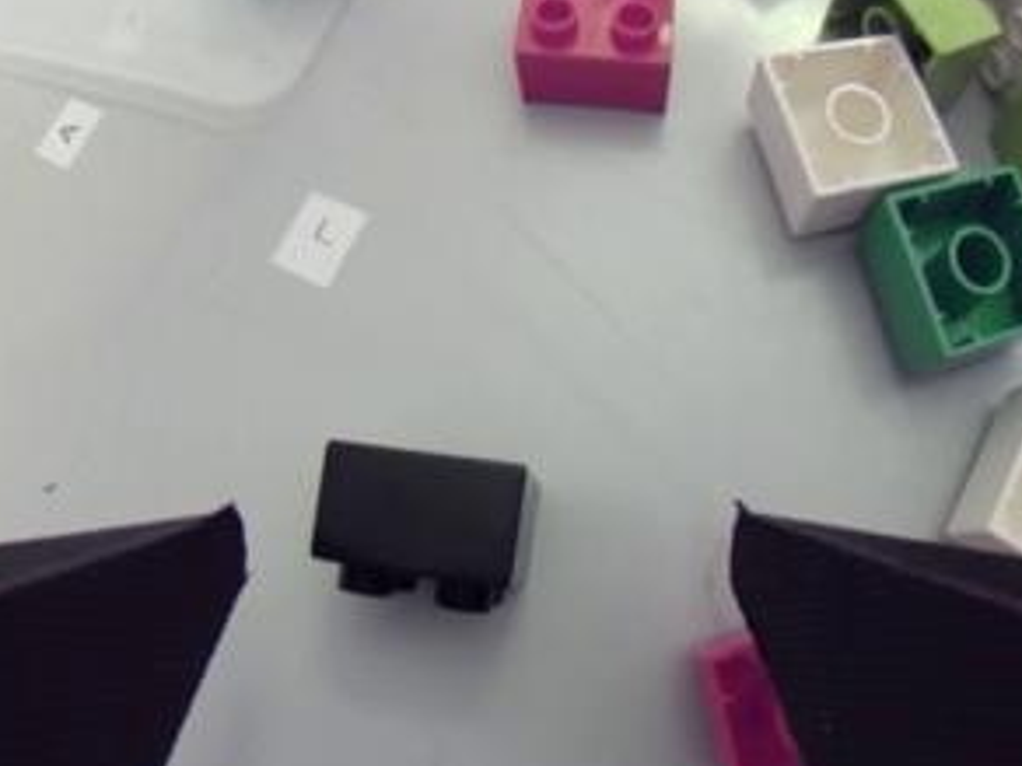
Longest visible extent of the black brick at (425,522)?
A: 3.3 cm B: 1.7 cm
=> A
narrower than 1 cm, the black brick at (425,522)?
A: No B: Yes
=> A
